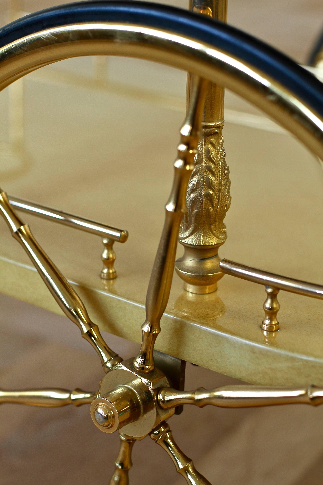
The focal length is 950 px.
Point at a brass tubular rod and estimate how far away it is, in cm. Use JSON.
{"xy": [170, 230], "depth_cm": 44.5}
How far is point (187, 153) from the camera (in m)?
0.419
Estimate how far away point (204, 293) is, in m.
0.562
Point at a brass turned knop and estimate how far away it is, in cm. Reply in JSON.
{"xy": [270, 310], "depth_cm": 50.6}
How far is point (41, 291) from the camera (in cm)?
59.7
